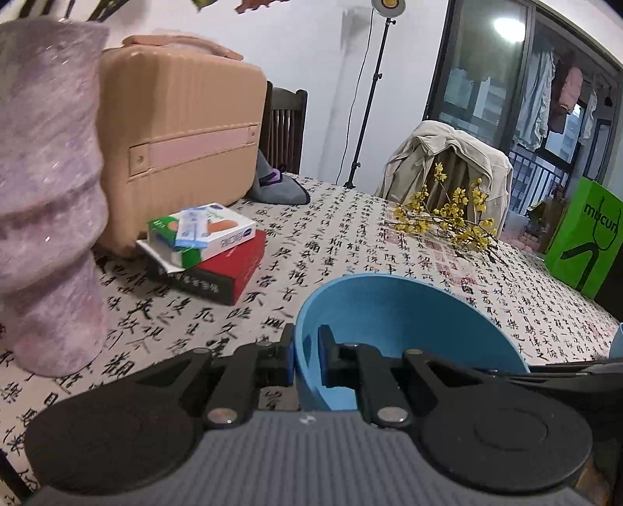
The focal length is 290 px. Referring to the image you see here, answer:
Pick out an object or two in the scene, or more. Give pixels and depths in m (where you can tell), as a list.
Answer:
- blue bowl (393, 322): 0.203 m
- peach suitcase (175, 139): 0.277 m
- green bag (587, 241)
- purple ribbed vase (46, 194)

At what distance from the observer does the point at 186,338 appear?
235mm

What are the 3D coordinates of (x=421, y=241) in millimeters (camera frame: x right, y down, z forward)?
(216, -34, 530)

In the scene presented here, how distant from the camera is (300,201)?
551mm

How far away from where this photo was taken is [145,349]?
0.692ft

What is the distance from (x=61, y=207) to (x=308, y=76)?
127.7 centimetres

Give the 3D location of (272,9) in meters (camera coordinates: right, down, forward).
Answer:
(-0.109, -0.739, 0.621)

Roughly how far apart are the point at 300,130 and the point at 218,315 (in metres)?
1.014

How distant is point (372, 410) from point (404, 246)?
458 millimetres

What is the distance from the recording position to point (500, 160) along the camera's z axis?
41.81 inches

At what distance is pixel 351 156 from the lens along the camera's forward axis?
5.757 feet

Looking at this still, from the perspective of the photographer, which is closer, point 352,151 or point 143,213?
point 143,213

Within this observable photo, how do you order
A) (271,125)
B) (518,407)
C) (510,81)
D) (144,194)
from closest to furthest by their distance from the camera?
1. (518,407)
2. (144,194)
3. (271,125)
4. (510,81)

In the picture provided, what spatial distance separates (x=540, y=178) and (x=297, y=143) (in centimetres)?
385.9

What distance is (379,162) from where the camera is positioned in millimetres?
1759

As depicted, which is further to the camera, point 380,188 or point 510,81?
point 510,81

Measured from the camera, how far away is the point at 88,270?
0.584 feet

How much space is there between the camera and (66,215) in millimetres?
125
